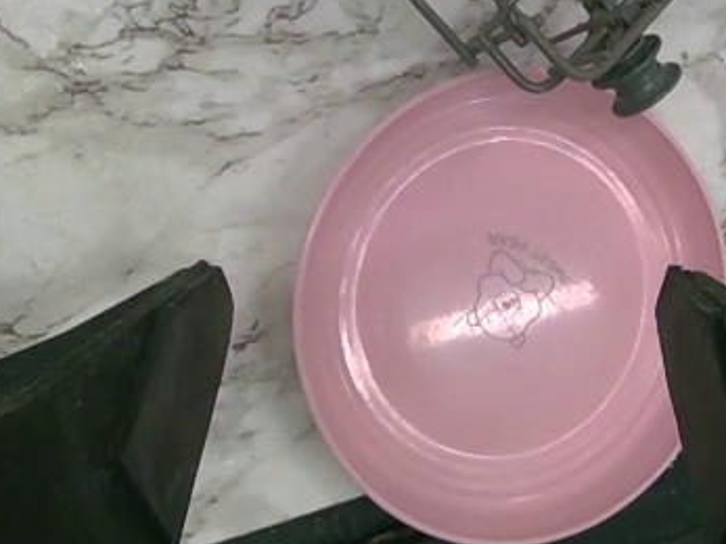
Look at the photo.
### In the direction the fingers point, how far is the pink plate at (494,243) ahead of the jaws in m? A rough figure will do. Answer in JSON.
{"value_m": 0.13}

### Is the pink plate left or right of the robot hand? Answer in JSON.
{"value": "right"}

